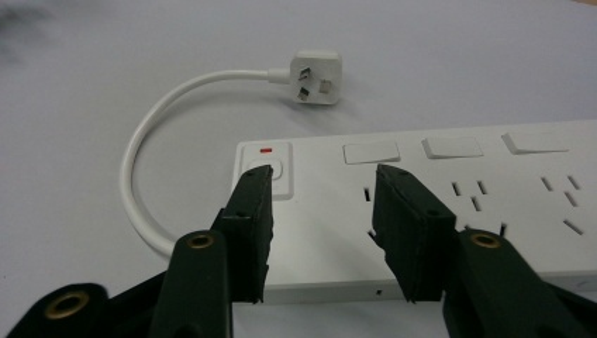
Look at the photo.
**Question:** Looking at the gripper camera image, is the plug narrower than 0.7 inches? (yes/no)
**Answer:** No.

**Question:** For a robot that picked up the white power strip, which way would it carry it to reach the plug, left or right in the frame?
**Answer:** Left.

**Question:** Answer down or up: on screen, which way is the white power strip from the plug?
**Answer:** Down.

